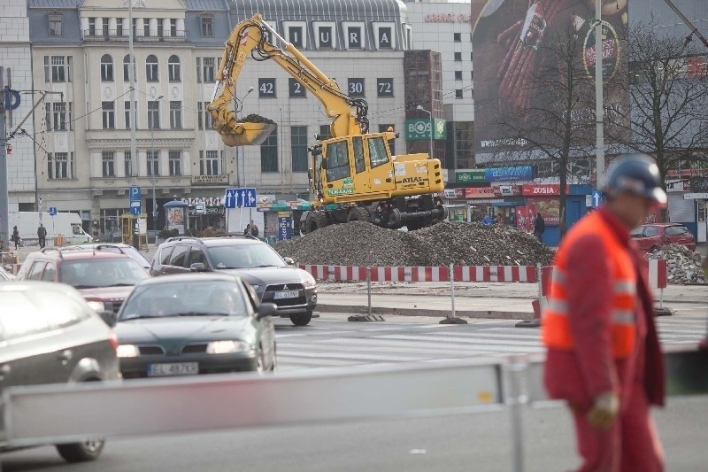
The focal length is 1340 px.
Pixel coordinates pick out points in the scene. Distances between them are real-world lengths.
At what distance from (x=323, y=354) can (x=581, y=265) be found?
14423mm

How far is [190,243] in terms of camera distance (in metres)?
25.6

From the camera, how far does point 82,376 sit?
30.7 feet

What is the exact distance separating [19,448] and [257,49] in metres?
38.6

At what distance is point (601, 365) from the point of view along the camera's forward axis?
16.9 ft

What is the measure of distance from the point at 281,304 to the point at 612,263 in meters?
19.2

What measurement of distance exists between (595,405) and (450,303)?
82.3 ft

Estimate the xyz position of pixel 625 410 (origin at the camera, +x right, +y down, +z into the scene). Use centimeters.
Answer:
(111, 71, 550)

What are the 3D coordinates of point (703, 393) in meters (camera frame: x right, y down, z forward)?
(1.77, 0.80, 6.82)

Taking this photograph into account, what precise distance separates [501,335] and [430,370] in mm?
16249

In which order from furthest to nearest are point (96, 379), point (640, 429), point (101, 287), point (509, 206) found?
point (509, 206) → point (101, 287) → point (96, 379) → point (640, 429)

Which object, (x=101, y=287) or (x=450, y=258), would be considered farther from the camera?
(x=450, y=258)

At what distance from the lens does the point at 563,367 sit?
17.8 feet

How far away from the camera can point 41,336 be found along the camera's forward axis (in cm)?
926

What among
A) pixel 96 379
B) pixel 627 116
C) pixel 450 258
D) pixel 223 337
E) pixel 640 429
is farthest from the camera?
pixel 627 116

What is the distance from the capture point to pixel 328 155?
4441 centimetres

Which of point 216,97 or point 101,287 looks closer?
point 101,287

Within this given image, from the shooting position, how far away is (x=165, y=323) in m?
13.5

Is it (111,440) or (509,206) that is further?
(509,206)

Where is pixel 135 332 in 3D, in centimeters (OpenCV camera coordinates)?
(-214, 94, 1316)

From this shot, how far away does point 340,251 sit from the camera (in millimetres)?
42688

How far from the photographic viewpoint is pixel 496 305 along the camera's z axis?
94.2ft

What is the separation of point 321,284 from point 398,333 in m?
16.1
